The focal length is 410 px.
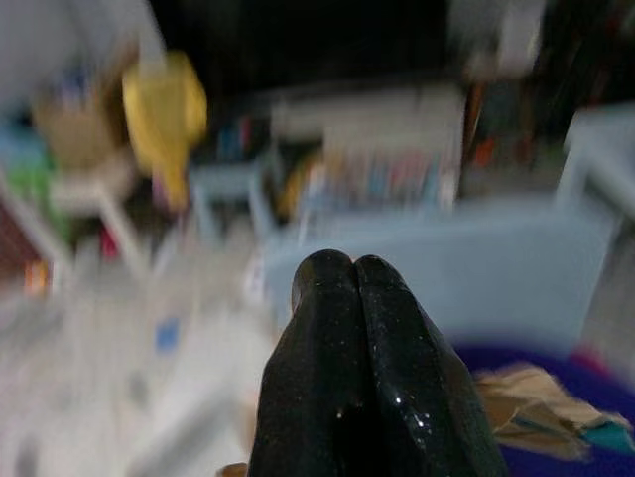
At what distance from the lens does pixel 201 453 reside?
34.40 inches

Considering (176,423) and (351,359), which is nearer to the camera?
(351,359)

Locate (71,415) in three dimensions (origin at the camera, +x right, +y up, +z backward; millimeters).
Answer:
(-611, -441, -997)

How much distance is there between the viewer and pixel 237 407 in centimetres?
94.0

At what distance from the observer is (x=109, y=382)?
105.7cm

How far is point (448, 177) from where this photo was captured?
1.028m

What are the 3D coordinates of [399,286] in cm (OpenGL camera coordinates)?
(1.6, -0.9, -7.8)

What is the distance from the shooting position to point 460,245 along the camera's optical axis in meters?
0.416

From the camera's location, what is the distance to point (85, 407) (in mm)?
1009

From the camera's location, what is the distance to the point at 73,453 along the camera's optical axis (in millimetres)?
920

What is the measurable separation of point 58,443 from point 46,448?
2.6 cm

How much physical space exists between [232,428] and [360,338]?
0.958 metres

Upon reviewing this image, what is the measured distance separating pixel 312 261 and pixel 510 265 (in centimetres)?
39.6

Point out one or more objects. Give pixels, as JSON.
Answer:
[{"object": "brown scrap", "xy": [542, 407]}]

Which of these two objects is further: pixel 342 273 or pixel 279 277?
pixel 279 277

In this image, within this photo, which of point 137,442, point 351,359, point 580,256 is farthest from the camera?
point 137,442

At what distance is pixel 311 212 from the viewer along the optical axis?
3.152ft

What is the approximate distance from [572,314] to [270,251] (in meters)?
0.346
